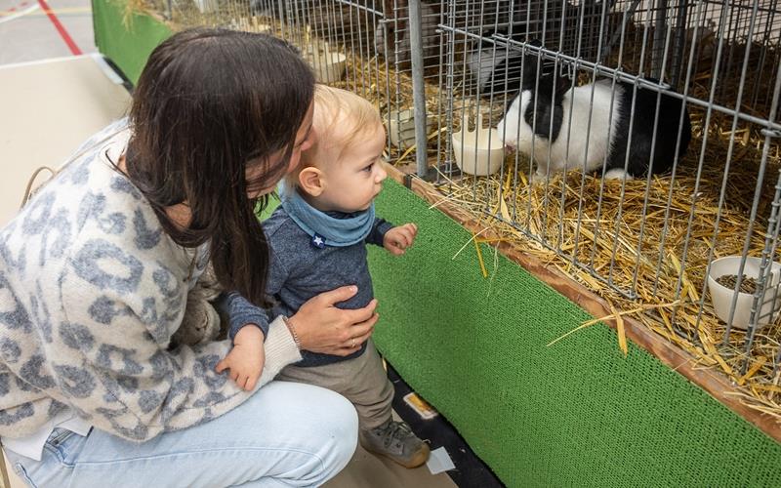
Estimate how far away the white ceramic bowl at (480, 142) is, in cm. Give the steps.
Opposite edges: (480, 112), (480, 176)
Physical size ≈ 13.3 cm
Size in the image = 176 − 112 = 64 px
Focal length ≈ 710 px
Depth = focal length × physical size ÷ size in the image = 710 × 13.3 ÷ 64 = 147.5 cm
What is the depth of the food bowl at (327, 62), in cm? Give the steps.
Opposite edges: (324, 41), (324, 83)
Physical size ≈ 13.0 cm
Size in the image = 83 − 41 = 42 px
Depth = focal length × physical size ÷ size in the image = 710 × 13.0 ÷ 42 = 219.8 cm
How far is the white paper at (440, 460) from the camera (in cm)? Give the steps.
Opposite edges: (433, 449), (445, 472)
Physical size ≈ 5.6 cm
Size in the image = √((445 − 433)² + (472 − 449)²) = 26 px
Depth = focal length × physical size ÷ size in the image = 710 × 5.6 ÷ 26 = 152.9 cm
